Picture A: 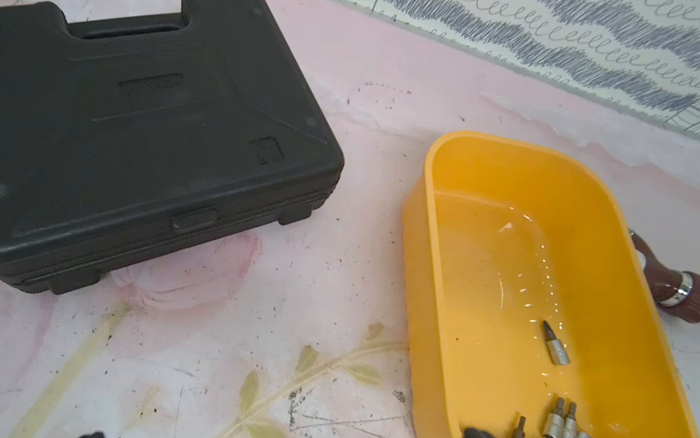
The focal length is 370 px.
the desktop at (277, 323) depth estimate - 26.2 cm
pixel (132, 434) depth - 19.9 cm
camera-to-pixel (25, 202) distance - 17.7 cm
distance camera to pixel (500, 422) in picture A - 28.4 cm
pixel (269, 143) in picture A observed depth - 25.2 cm
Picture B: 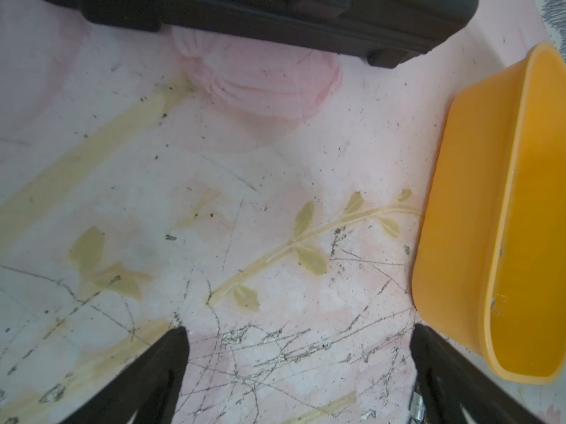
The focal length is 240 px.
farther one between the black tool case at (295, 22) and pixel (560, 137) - pixel (560, 137)
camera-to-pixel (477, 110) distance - 18.4 cm
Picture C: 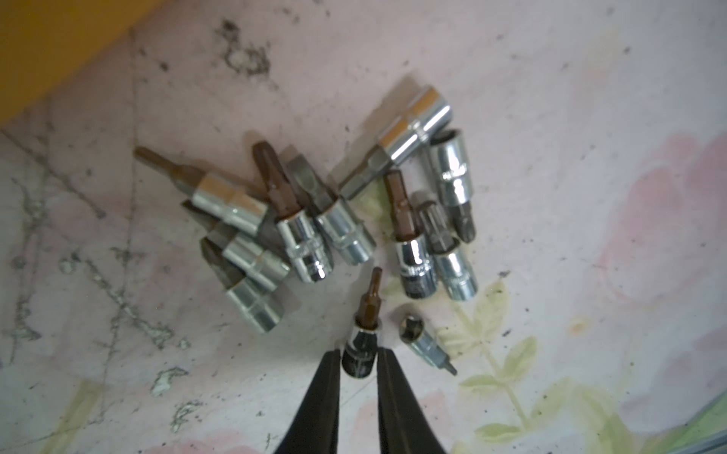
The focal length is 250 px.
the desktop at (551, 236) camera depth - 9.1 cm
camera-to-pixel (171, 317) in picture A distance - 23.7 cm
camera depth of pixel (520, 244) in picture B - 24.6 cm
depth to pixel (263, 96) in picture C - 6.5 cm
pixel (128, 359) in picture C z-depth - 9.1 cm
